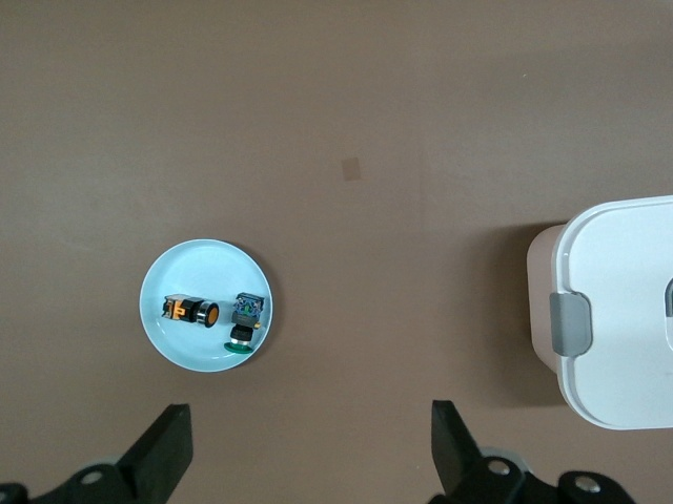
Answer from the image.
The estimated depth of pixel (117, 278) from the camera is 57.9 cm.
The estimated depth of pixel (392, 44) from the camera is 55.0 cm.
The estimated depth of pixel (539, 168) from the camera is 55.3 cm.
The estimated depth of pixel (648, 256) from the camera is 40.4 cm.
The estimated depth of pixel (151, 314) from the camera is 56.9 cm.
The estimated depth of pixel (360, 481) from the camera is 58.5 cm.
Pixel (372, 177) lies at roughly 56.0 cm from the camera.
